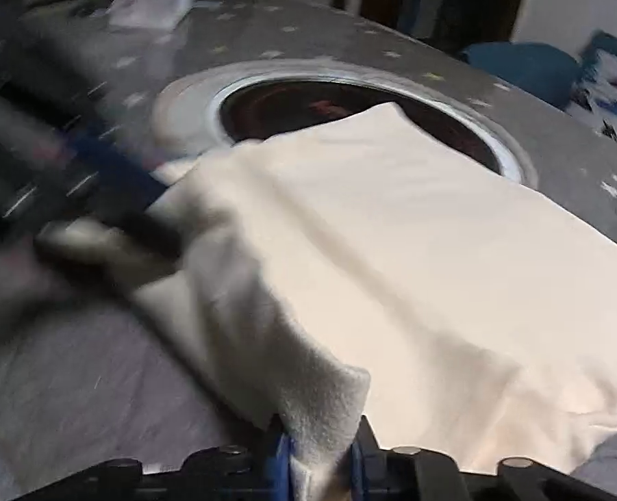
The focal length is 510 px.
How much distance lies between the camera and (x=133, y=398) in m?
0.180

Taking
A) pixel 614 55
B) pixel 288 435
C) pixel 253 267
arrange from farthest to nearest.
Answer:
pixel 614 55, pixel 253 267, pixel 288 435

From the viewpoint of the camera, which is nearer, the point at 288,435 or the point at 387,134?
the point at 288,435

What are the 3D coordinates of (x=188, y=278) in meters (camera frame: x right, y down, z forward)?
(-0.046, 0.011, 0.193)

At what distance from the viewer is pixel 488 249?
29.0 cm

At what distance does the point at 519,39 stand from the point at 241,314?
2344 mm

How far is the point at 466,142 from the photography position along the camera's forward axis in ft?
1.433

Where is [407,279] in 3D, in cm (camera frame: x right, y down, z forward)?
(4.8, 1.4, 24.6)

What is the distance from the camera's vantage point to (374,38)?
678 mm

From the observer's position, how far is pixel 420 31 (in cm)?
340.6

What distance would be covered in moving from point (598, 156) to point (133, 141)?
46.9 cm

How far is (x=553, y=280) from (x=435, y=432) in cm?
16.0

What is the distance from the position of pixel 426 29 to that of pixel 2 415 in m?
3.822

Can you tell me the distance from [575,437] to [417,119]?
34.8cm

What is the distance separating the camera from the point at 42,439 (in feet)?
0.519

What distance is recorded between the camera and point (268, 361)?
0.450 feet

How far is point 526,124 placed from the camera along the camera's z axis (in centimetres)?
51.2

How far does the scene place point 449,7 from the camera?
349.6 cm

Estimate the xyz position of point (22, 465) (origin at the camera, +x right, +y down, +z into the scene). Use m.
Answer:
(-0.103, 0.074, 0.149)

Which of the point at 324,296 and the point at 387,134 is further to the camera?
the point at 387,134

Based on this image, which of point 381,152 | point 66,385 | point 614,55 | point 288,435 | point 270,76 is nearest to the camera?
point 288,435

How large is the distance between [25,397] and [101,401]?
32mm

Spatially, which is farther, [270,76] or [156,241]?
[270,76]
